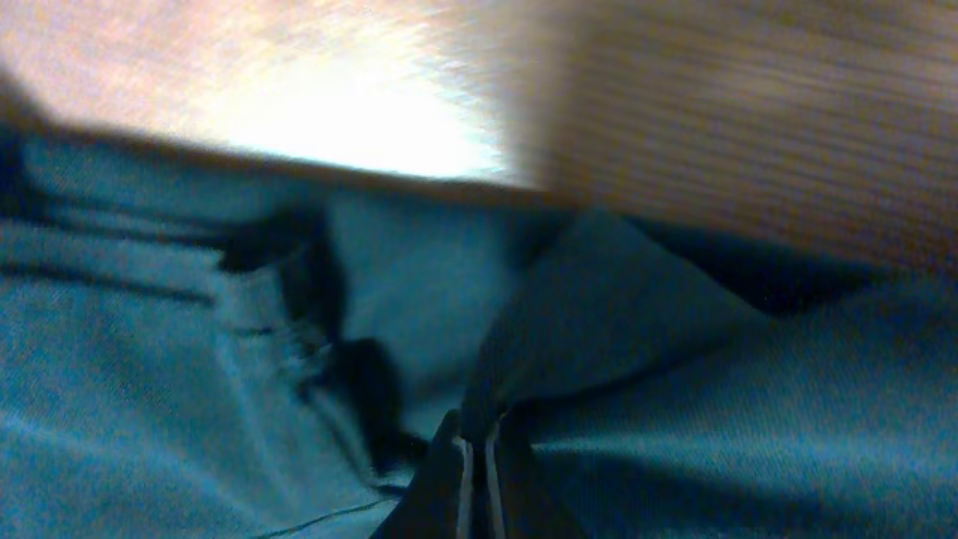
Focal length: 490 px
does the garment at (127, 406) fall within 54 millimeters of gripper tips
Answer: No.
